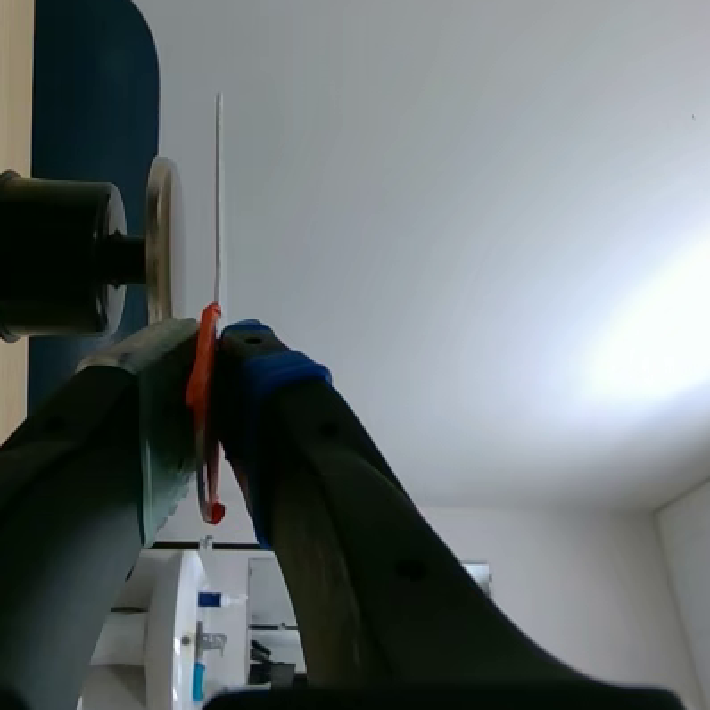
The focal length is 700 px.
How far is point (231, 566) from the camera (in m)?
2.456
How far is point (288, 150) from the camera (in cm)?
114.6
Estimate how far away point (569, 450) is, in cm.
206.4
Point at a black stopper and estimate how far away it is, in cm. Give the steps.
Position in the image: (59, 257)
Opposite edges: (63, 182), (63, 334)
Size in the image = 334 - 182 = 152 px
Real size ≈ 3.4 cm
Distance from the camera = focal length · real size / size in the image = 700 · 3.4 / 152 = 15.7 cm
